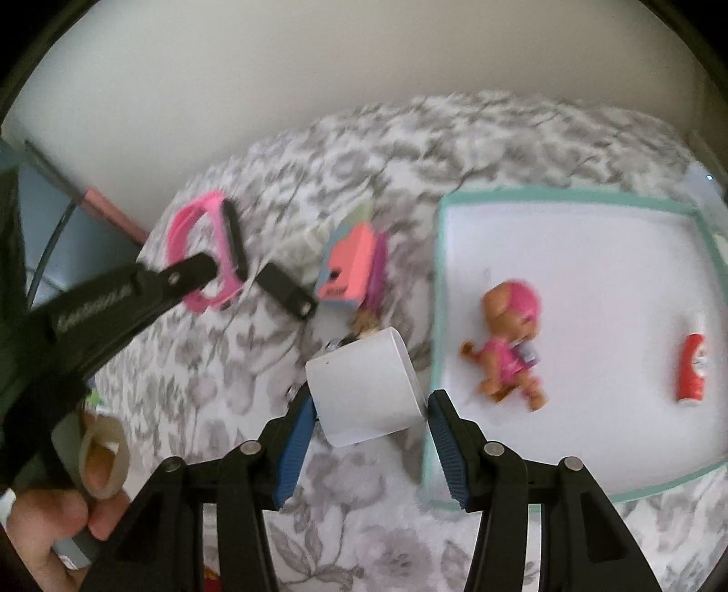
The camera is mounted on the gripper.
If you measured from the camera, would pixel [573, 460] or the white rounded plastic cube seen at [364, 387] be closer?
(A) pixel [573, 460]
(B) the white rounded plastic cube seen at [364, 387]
(A)
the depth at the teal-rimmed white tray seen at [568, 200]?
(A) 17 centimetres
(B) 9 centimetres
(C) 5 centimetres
(A)
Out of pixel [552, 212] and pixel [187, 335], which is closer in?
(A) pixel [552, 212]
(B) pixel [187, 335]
(A)
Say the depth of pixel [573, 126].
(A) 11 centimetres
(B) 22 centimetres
(B)
